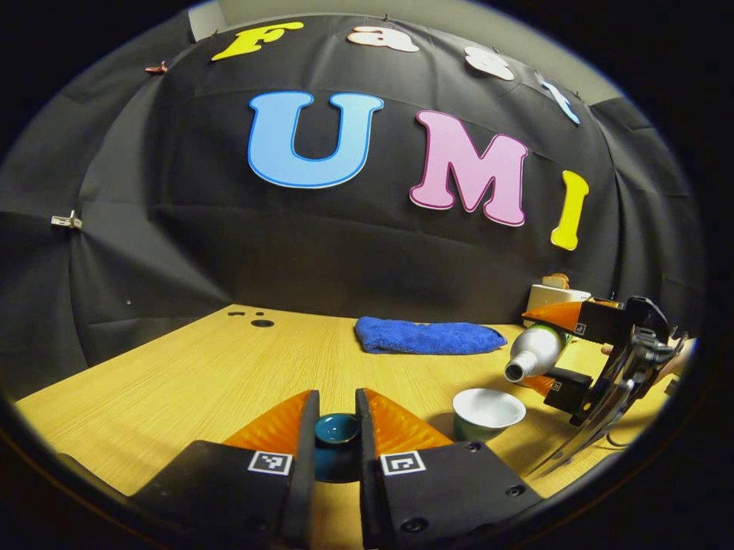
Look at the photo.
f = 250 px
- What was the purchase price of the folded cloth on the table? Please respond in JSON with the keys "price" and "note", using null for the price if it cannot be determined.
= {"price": null, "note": "The price of the cloth cannot be determined from the photo."}
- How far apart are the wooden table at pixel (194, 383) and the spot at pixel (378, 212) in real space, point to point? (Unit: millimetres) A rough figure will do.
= 536
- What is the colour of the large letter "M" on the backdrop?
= Pink with a darker border
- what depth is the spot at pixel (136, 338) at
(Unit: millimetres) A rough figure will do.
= 374
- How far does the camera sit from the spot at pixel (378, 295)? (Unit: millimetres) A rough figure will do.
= 638
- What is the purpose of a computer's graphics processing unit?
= A graphics processing unit performs many calculations in parallel, chiefly to render images and video.
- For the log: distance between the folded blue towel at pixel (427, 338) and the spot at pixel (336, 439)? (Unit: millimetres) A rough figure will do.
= 417
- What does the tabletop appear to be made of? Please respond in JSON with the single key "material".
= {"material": "wood"}
